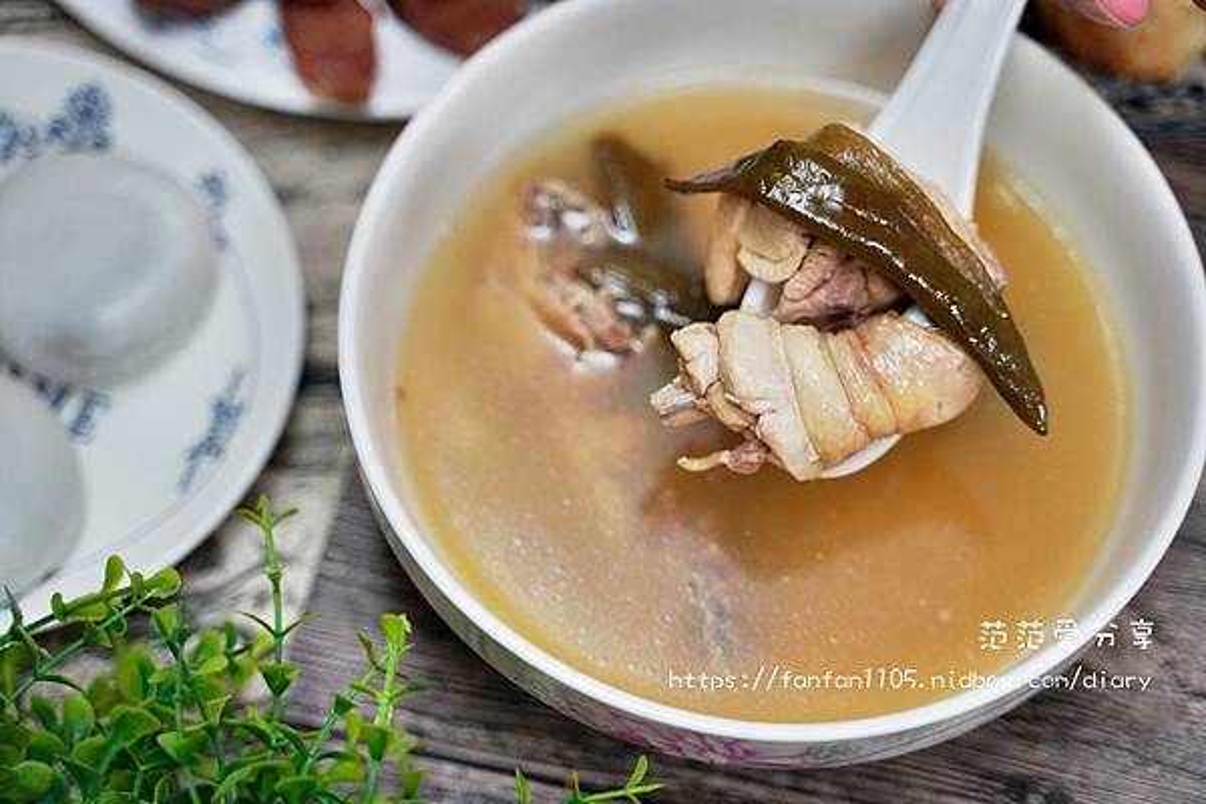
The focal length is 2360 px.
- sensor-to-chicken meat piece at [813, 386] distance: 19 inches
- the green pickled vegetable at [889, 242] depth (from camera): 20 inches
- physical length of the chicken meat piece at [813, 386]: 3 inches
